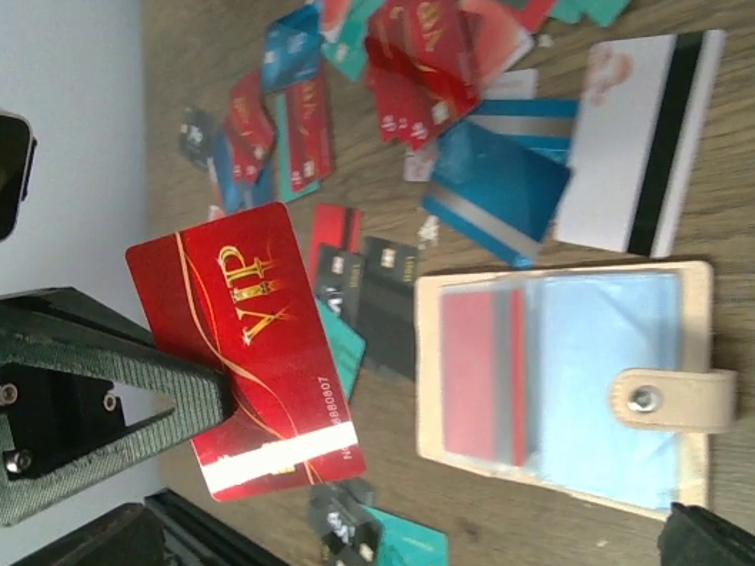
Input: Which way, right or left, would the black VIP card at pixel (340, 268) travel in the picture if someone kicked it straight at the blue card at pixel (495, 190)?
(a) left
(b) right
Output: (b)
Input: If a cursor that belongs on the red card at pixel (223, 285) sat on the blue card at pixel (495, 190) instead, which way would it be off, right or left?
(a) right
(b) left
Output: (a)
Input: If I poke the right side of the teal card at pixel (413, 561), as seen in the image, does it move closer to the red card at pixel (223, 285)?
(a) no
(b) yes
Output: (b)
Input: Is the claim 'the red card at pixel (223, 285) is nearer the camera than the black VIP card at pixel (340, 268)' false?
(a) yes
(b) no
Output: (b)
